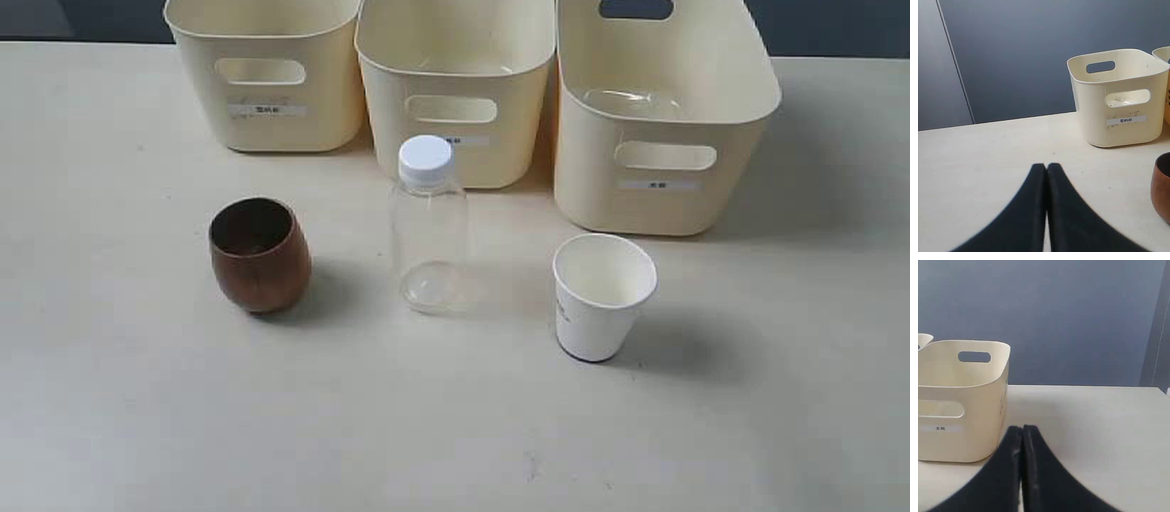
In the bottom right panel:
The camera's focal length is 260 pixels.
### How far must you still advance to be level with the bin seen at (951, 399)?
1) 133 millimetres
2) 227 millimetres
2

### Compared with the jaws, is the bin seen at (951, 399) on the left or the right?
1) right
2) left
2

